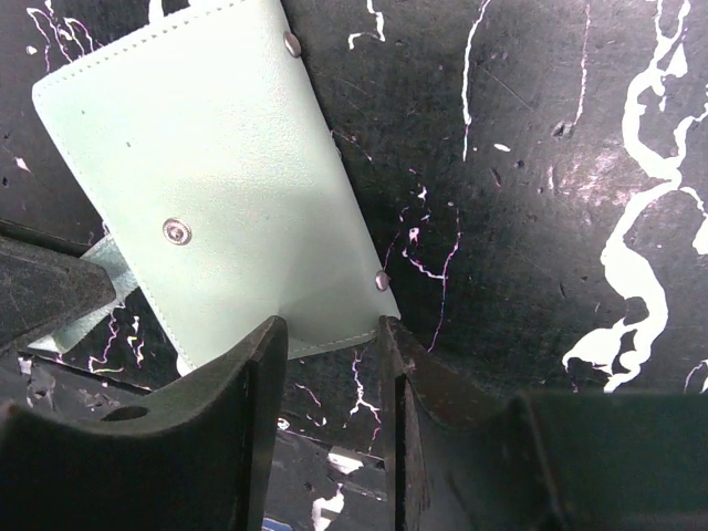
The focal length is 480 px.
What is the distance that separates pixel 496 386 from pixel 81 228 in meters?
0.165

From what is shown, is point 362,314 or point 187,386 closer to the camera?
point 187,386

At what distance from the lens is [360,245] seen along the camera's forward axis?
0.149m

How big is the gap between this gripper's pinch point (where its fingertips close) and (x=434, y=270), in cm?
3.8

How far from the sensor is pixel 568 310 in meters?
0.149

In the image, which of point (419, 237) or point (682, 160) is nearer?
point (682, 160)

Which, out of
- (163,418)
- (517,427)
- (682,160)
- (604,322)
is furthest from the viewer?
(604,322)

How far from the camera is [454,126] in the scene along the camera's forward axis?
13.3 centimetres

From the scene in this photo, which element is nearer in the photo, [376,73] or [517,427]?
[517,427]

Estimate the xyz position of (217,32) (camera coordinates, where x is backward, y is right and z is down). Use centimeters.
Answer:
(-12.4, -3.5, -6.0)

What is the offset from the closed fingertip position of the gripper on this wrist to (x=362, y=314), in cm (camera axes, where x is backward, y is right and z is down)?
(-0.7, 1.1, -0.3)

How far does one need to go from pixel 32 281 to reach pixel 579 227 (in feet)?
0.518

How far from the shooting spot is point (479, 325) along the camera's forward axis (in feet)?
0.521

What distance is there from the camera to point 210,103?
131 mm

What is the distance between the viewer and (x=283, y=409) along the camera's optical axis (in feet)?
0.656

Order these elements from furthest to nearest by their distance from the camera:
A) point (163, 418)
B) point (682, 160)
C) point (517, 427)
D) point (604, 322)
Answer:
point (604, 322), point (682, 160), point (163, 418), point (517, 427)

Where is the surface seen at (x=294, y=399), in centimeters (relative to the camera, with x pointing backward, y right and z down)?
(-19.6, -2.4, 5.5)

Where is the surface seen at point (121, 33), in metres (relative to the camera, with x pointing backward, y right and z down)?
(-0.144, -0.070, -0.070)

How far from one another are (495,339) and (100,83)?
0.464 feet

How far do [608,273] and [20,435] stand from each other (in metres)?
0.145

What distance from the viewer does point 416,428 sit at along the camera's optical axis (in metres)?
0.074

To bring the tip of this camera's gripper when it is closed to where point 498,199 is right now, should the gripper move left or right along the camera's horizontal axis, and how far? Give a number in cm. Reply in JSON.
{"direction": "right", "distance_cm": 5.0}

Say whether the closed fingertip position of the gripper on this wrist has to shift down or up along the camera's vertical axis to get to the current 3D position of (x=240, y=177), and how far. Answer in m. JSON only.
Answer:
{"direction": "up", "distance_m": 0.045}

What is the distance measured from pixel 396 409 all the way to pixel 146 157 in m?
0.100

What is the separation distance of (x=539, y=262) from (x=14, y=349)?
155 millimetres

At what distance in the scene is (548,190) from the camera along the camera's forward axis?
0.134 m

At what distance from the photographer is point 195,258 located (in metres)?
0.150
